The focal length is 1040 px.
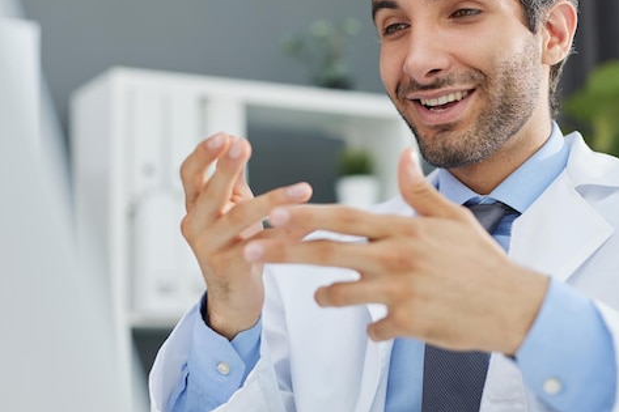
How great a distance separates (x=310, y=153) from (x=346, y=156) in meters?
0.35

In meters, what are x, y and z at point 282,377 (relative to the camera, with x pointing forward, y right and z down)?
(1.48, -0.04, 0.24)

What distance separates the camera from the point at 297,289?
1.53m

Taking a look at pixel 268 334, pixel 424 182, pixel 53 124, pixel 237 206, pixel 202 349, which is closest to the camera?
pixel 424 182

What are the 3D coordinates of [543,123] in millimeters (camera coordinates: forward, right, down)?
(1576, 358, -126)

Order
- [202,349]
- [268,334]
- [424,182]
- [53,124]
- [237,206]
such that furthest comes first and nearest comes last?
[53,124]
[268,334]
[202,349]
[237,206]
[424,182]

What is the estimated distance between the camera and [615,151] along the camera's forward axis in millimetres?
3175

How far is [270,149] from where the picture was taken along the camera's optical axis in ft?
12.7

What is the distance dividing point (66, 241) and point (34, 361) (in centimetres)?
5

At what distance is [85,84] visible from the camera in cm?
363

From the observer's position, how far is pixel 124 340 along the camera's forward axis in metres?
3.02

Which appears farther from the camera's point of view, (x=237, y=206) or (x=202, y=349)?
(x=202, y=349)

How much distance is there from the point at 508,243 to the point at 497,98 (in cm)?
23

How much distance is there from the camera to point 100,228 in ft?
10.4

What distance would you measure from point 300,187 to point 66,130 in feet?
9.08

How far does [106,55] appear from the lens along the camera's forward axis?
3.67 m

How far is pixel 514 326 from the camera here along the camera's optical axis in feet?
2.78

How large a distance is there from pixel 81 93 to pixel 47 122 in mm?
410

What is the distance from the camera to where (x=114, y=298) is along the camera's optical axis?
3.05 m

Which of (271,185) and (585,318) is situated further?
(271,185)

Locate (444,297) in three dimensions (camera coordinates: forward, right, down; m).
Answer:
(0.80, 0.10, 0.07)

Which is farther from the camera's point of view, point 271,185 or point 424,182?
point 271,185

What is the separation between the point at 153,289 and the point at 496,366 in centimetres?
194
